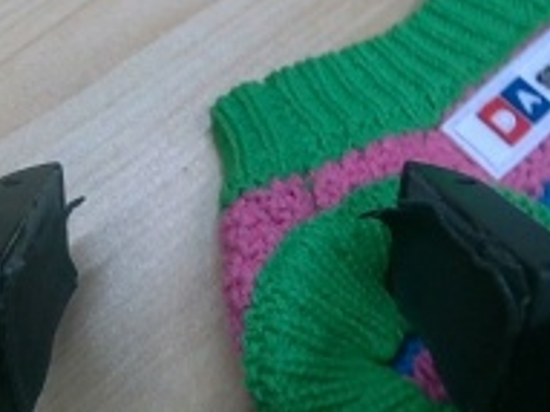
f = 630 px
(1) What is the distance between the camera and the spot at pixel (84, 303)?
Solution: 10.4 cm
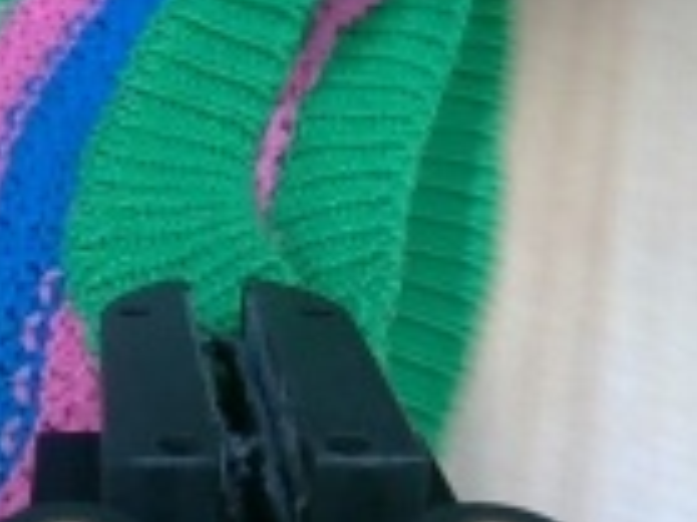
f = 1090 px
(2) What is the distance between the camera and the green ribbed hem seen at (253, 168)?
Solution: 15.2 cm
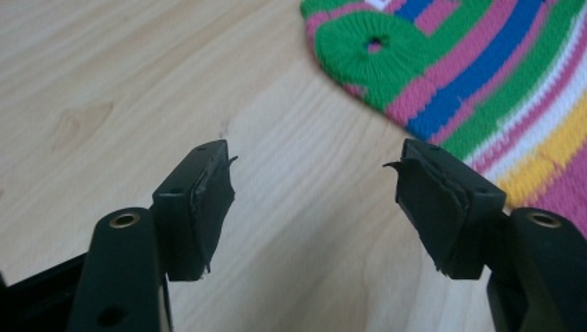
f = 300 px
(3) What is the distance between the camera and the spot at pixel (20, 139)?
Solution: 16.2 cm
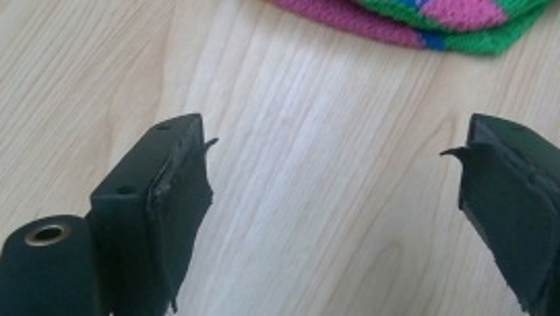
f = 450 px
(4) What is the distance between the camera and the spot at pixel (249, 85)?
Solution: 18.3 cm
